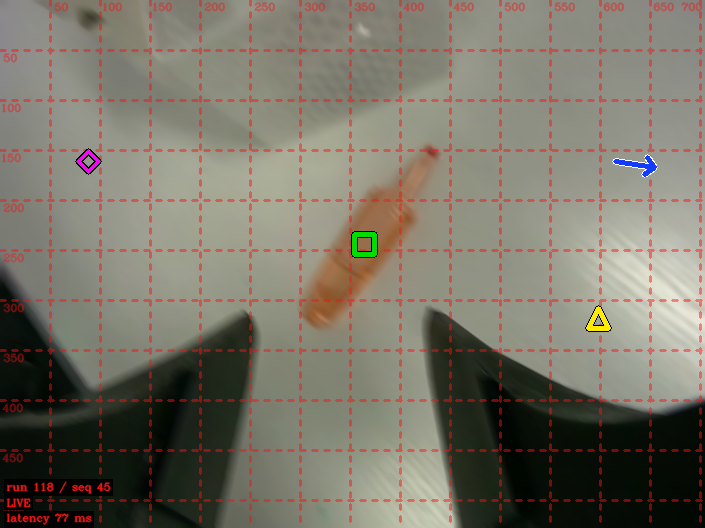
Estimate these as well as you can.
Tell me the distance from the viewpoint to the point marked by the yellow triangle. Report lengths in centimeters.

about 21.1 centimetres

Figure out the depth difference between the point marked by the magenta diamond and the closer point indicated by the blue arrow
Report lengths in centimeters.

about 11.8 centimetres

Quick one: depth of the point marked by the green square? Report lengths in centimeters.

about 24.1 centimetres

